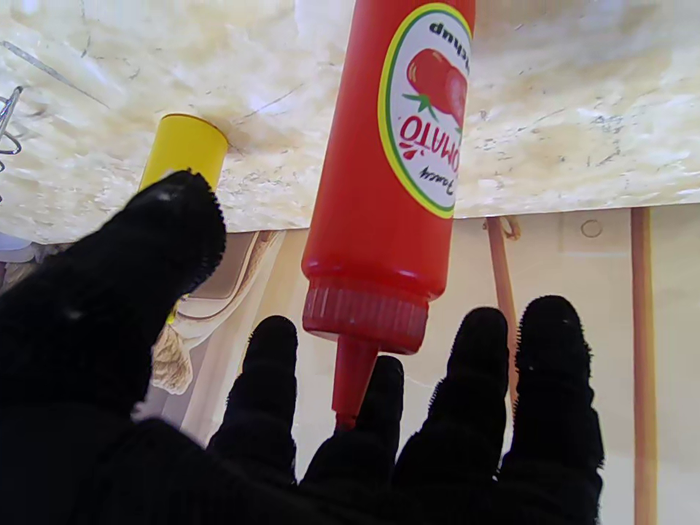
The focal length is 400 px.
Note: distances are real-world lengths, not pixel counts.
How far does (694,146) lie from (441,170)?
184 mm

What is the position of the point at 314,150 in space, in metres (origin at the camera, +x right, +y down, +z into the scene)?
(-0.025, -0.077, 0.276)

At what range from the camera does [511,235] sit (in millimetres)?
349

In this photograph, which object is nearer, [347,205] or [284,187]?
[347,205]

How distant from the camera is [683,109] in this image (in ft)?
0.642

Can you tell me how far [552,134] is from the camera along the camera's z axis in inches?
8.93

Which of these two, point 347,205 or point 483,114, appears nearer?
point 347,205

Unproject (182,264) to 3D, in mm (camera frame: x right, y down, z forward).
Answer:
(-29, 0, 68)

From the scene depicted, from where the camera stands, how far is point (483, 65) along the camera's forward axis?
185 millimetres

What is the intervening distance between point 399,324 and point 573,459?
5.1cm

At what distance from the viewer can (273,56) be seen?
0.195 metres

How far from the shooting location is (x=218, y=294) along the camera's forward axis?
45.3 cm

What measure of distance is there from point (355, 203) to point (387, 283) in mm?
25

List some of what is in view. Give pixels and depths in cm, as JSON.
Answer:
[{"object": "red tomato ketchup bottle", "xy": [387, 168], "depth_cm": 11.7}, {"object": "yellow squeeze bottle", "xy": [183, 146], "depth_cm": 25.2}]

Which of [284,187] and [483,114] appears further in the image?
[284,187]

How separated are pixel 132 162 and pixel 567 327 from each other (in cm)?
34.8

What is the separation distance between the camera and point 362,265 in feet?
0.358

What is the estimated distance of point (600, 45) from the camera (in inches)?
6.59
